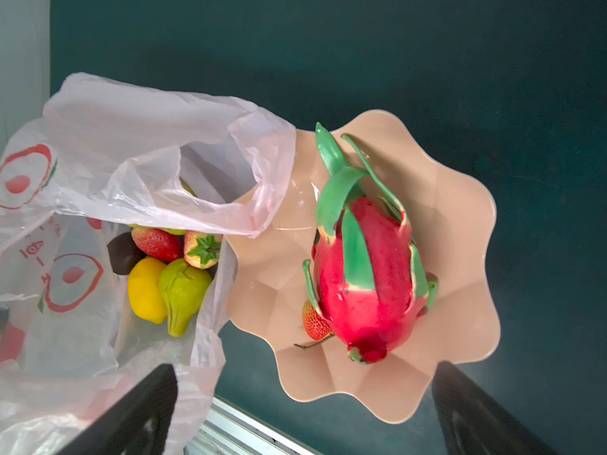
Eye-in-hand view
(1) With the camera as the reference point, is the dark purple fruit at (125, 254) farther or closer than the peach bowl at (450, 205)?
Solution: farther
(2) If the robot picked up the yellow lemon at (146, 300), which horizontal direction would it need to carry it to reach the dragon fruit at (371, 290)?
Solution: right
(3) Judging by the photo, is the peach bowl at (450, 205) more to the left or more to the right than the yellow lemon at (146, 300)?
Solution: right
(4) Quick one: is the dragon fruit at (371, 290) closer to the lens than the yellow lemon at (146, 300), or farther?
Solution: closer
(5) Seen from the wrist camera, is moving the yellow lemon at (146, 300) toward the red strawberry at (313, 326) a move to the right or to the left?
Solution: right
